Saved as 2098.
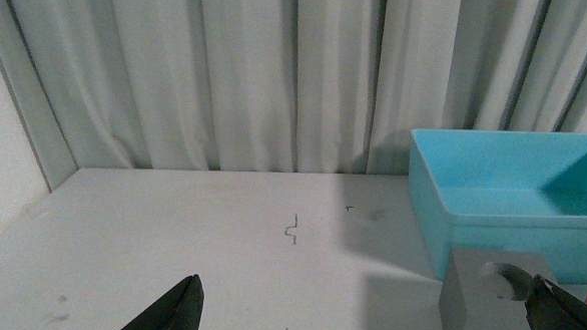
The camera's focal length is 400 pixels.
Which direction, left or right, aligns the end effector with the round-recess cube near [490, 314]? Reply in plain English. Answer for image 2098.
For alignment with the round-recess cube near [490, 314], the direction of travel is right.
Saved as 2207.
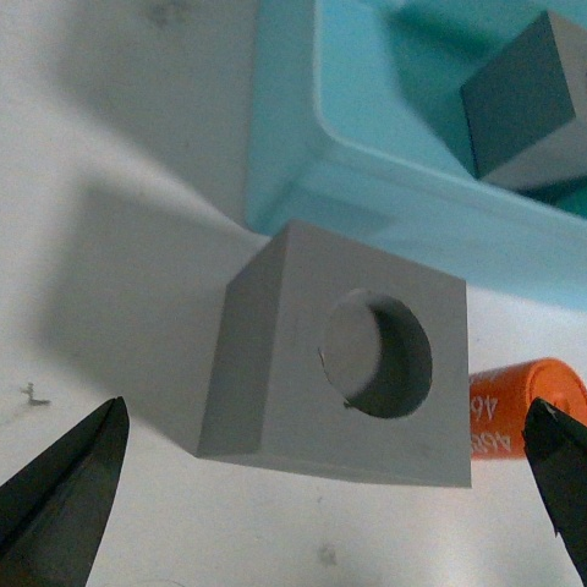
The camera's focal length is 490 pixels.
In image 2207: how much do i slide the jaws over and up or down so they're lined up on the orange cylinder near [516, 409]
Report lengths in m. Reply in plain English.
The gripper is lined up with the orange cylinder near [516, 409] once it moves 0.102 m to the right and 0.084 m down.
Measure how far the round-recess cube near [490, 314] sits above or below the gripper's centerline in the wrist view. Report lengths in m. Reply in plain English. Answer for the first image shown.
On the wrist cam picture, the round-recess cube near [490, 314] is away from where the fingers aim, vertically, by 0.180 m down.
